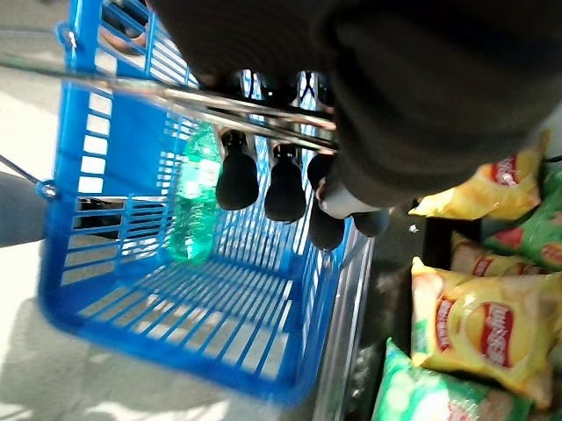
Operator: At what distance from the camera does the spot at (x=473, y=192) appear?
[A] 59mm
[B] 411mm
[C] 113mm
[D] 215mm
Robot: B
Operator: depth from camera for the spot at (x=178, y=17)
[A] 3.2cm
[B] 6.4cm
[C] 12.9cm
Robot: B
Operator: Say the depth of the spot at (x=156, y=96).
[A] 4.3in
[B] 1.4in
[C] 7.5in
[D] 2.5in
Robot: A
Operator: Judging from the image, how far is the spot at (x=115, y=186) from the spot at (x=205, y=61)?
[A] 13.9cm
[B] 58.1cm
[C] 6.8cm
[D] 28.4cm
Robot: D
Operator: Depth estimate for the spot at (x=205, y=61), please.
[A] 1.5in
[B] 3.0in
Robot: B
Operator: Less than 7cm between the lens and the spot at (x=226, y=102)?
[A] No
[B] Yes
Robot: A
